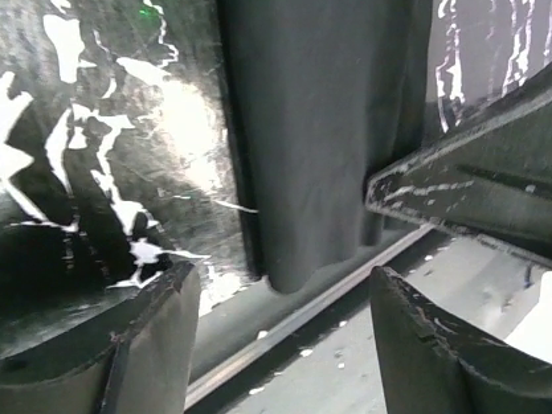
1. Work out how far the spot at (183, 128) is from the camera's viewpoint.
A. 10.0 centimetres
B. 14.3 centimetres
B. 14.3 centimetres
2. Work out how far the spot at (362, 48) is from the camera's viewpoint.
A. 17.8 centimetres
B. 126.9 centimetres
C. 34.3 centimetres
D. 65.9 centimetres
A. 17.8 centimetres
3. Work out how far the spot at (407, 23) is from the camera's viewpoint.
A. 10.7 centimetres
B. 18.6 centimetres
B. 18.6 centimetres
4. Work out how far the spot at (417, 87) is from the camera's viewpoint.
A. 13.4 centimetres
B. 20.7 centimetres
B. 20.7 centimetres
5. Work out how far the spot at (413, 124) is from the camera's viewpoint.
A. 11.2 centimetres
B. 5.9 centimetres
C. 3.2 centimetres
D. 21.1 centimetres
D. 21.1 centimetres
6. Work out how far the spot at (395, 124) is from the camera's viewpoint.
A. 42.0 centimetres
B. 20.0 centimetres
B. 20.0 centimetres
